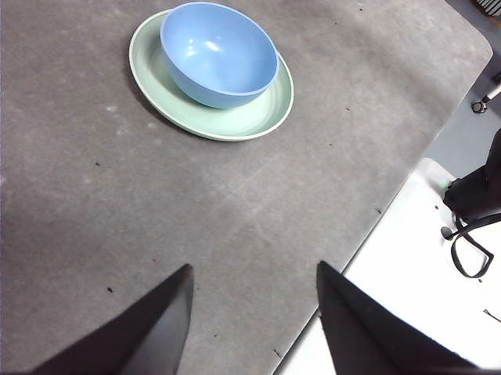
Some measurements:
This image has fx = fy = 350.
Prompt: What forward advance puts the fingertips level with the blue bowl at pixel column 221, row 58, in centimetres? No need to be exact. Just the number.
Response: 38

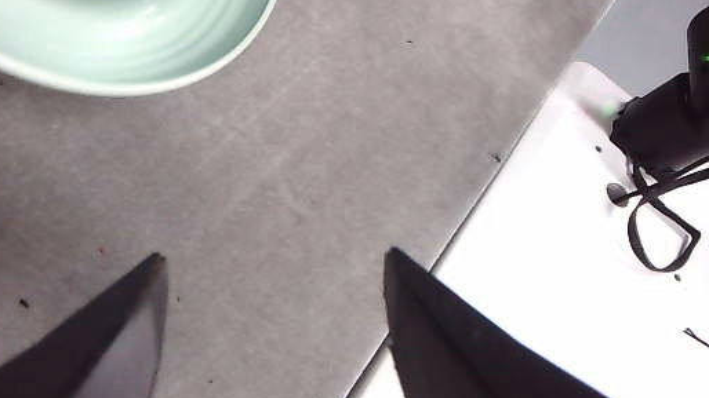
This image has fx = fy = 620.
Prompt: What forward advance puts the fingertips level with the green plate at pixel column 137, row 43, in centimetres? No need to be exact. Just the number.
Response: 23

